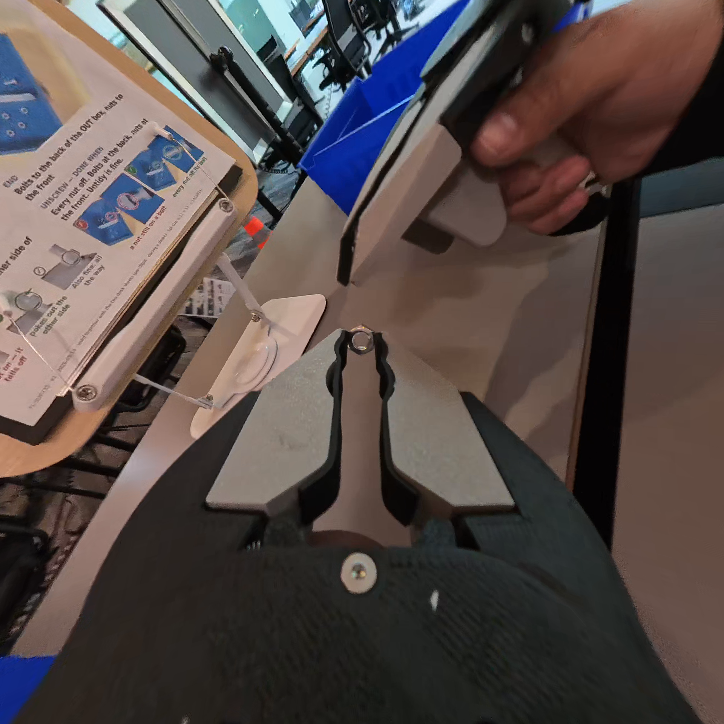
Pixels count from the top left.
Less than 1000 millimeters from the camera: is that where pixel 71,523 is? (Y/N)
N
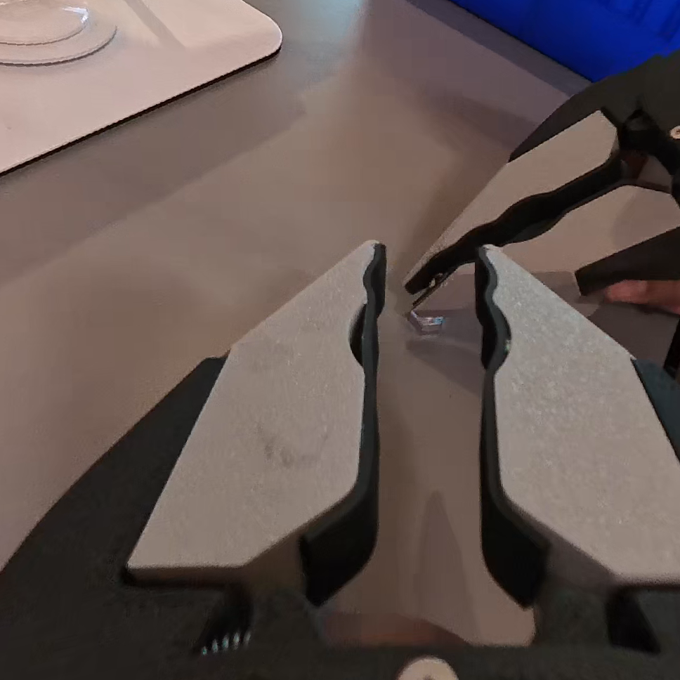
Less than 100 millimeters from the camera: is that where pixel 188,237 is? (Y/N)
N
